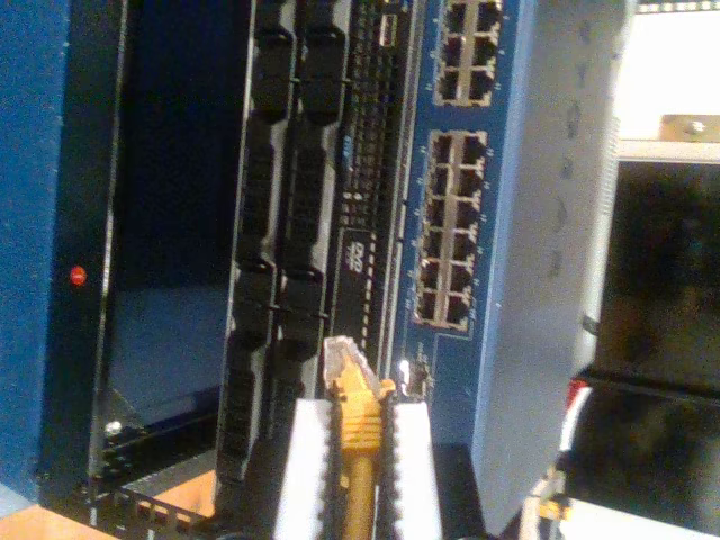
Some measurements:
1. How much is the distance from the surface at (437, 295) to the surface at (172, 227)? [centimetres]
22.7 cm.
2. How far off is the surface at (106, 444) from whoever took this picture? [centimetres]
43.7 cm.
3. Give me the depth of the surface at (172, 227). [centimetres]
46.1 cm.
